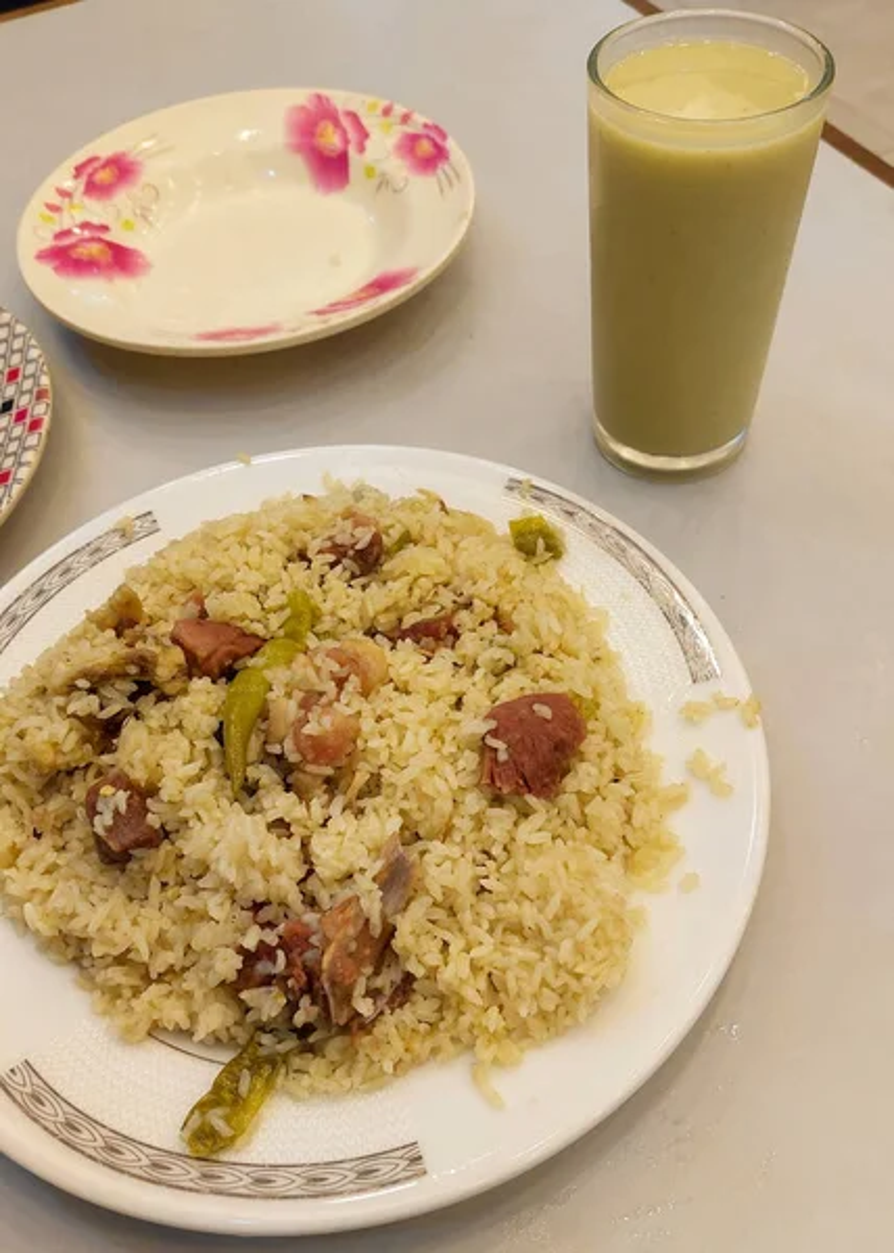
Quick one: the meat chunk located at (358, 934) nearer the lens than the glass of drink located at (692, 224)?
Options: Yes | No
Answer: Yes
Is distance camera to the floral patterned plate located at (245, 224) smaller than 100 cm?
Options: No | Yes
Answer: Yes
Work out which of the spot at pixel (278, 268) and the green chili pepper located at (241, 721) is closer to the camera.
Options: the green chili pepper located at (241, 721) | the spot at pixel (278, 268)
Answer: the green chili pepper located at (241, 721)
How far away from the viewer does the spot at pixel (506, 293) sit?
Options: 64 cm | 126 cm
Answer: 64 cm
